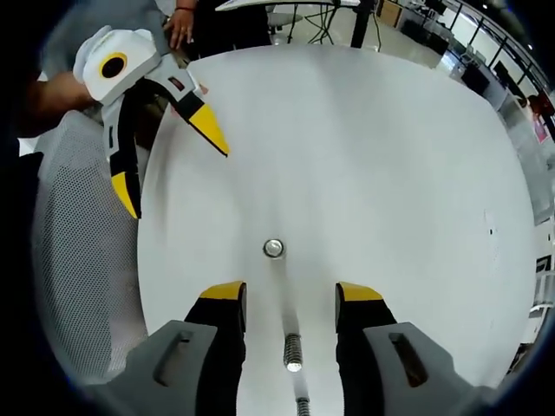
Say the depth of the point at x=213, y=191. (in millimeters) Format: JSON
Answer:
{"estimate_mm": 200}
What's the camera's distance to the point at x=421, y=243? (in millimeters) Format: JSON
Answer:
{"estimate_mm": 176}
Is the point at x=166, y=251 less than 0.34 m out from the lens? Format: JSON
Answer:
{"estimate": true}
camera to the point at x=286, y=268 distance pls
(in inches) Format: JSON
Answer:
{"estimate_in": 6.9}
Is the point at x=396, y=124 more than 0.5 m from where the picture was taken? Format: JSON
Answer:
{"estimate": false}
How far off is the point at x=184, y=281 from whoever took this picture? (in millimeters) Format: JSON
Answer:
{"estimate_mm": 170}
